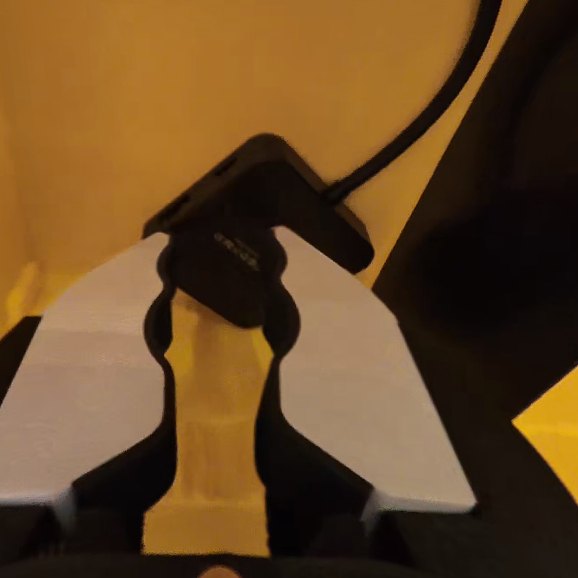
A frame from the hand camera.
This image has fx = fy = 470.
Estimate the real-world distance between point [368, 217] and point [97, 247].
~9.7 centimetres
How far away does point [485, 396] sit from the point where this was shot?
~13.2 centimetres
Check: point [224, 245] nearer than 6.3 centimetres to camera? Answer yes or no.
no
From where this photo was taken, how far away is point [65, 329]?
~8.6 centimetres
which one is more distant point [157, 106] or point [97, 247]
point [97, 247]
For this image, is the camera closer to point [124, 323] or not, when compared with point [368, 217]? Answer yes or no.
yes
